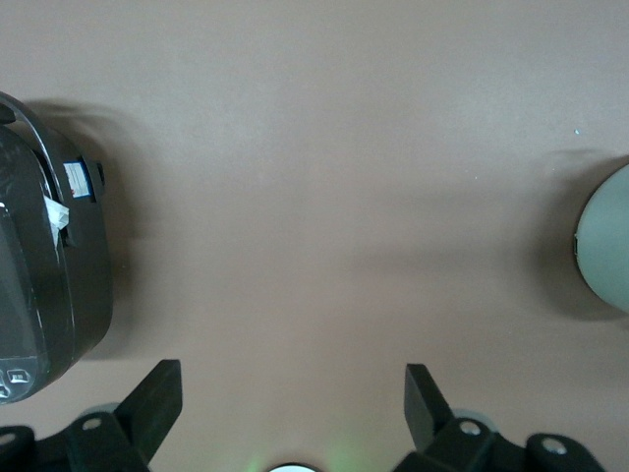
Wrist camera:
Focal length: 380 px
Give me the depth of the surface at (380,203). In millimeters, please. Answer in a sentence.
Relative to the camera, the surface at (380,203) sits at a depth of 587 mm.
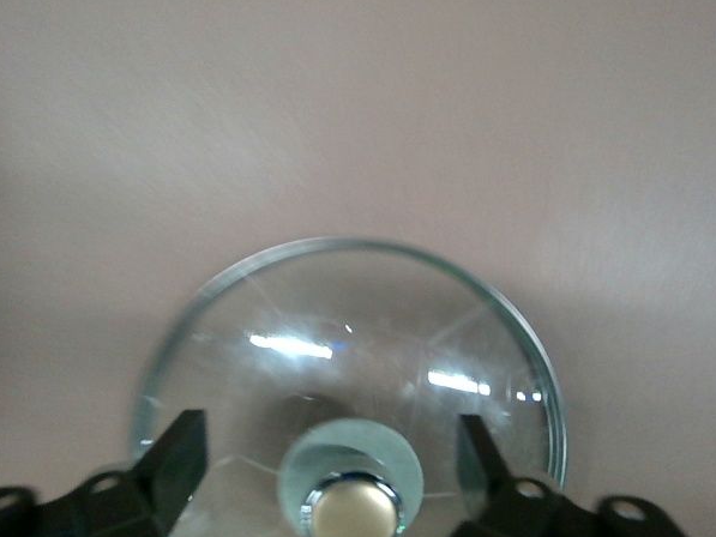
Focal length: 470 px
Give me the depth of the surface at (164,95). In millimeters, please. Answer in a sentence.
Relative to the camera, the surface at (164,95) sits at a depth of 245 mm.
